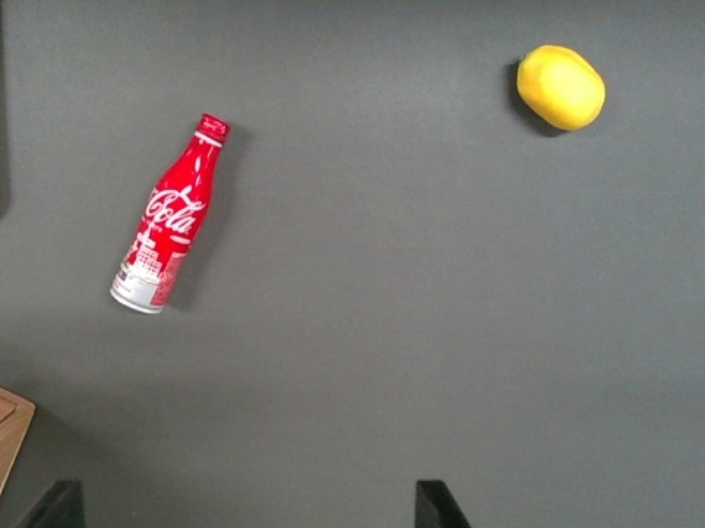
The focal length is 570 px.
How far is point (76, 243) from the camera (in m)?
0.554
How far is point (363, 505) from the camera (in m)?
0.611
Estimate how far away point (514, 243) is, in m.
0.544
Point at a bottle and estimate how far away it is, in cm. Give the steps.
Pixel: (179, 201)
Opposite edges: (131, 308), (216, 117)
Apparent size = √((216 - 131)² + (308 - 117)²) = 209 px
Actual size ≈ 18.7 cm
Distance = focal length · actual size / apparent size = 570 · 18.7 / 209 = 51.0 cm
